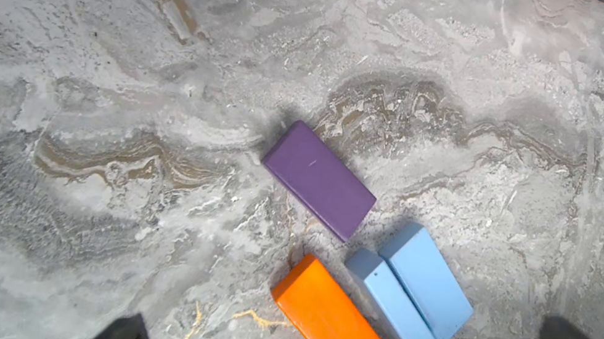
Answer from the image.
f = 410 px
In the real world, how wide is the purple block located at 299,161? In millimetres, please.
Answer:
28
